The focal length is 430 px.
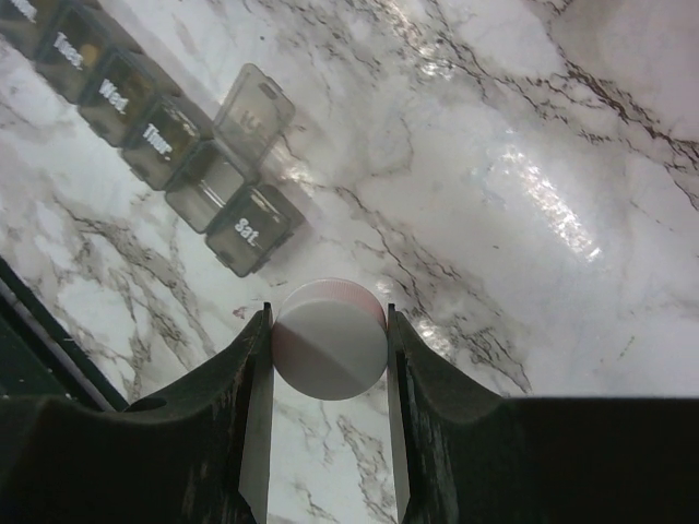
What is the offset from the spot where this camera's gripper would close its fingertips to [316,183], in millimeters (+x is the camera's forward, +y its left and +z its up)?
(58, 11, 58)

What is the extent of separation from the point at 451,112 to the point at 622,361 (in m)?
0.14

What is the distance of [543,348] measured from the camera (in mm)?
203

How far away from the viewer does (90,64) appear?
0.19m

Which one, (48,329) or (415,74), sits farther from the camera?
(48,329)

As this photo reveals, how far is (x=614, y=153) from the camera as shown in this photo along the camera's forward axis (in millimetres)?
176

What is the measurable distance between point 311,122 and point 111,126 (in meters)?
0.09

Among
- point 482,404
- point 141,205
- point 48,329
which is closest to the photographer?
point 482,404

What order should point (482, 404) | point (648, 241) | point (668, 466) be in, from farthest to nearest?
point (648, 241), point (482, 404), point (668, 466)

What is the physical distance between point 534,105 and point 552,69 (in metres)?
0.01

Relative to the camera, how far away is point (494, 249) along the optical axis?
19.6 centimetres

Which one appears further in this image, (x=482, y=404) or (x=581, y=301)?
(x=581, y=301)

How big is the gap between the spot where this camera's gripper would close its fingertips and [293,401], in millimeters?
113

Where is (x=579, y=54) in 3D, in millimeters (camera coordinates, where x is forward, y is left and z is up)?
(169, -91, 84)

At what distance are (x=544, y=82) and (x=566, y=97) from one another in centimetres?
1.1

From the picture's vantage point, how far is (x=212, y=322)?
0.24 meters

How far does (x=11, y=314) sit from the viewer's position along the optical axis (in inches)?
11.11

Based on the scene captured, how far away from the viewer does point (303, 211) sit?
211 millimetres

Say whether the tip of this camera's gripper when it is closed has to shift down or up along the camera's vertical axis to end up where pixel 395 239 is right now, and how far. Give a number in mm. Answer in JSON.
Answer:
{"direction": "up", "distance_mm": 31}

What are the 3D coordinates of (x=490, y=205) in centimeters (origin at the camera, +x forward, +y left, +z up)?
(19.2, -6.2, 2.6)

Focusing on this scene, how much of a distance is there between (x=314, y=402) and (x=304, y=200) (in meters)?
0.11

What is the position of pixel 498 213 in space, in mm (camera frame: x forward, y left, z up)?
(192, -65, 23)

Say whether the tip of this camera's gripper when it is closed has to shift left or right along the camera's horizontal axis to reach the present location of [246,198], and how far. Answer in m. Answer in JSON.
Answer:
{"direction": "left", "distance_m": 0.042}

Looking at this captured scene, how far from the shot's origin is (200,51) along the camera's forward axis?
7.97 inches

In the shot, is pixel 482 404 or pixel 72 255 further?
pixel 72 255

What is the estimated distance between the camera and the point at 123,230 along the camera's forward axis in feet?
0.78

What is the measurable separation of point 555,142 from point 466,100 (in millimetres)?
41
